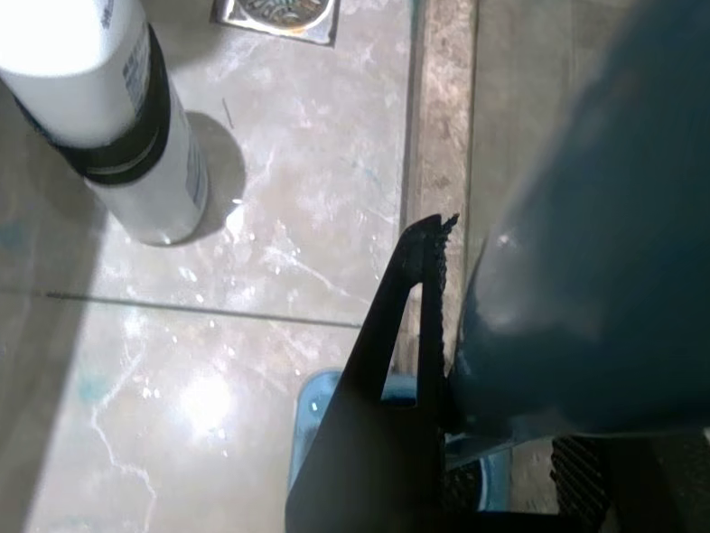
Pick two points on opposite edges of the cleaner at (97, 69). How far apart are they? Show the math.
Actual size ≈ 6.6 cm
Edge pixels: (29, 119), (154, 30)
Size in pixels = √((154 - 29)² + (119 - 30)²) = 153 px
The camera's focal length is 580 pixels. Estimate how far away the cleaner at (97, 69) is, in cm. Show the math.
Distance from the camera = focal length · actual size / size in pixels = 580 · 6.6 / 153 = 25.0 cm
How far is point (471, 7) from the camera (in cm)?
44.7
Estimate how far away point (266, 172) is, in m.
0.443
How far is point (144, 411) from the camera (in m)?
0.395
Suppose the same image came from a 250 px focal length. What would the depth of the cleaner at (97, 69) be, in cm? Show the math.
Distance from the camera = focal length · actual size / size in pixels = 250 · 6.6 / 153 = 10.8 cm
